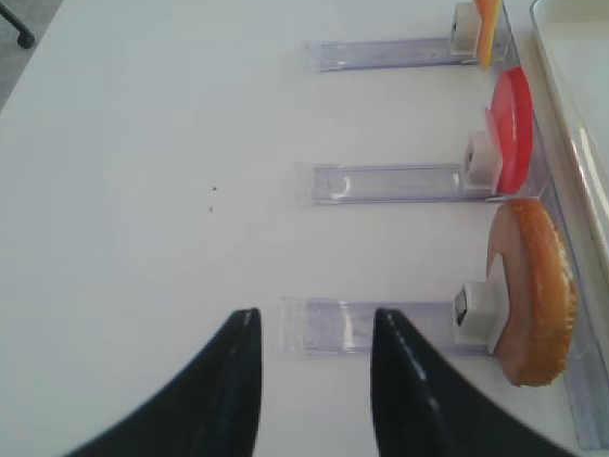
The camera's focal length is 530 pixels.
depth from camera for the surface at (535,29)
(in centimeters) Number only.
45.6
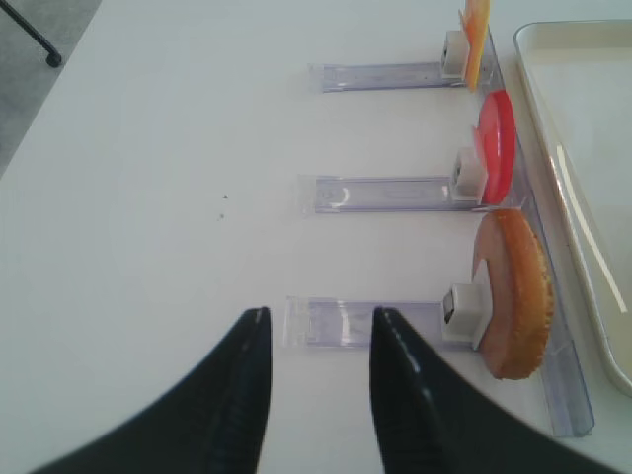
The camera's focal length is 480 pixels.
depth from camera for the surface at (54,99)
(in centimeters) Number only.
52.2
